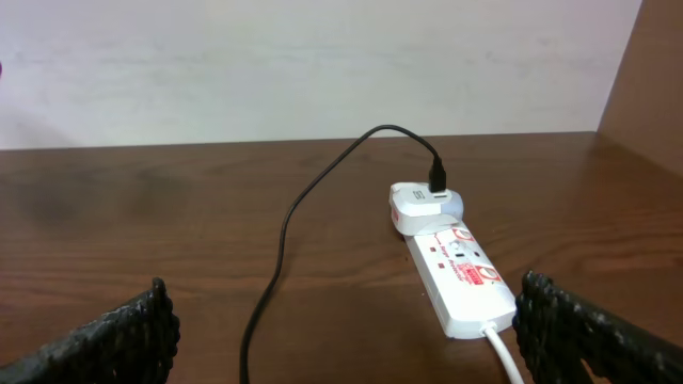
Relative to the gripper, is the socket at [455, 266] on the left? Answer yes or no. No.
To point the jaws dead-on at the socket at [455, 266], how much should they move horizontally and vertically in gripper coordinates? 4.1in right / 4.8in down.
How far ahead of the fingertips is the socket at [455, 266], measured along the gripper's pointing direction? About 7.3in.
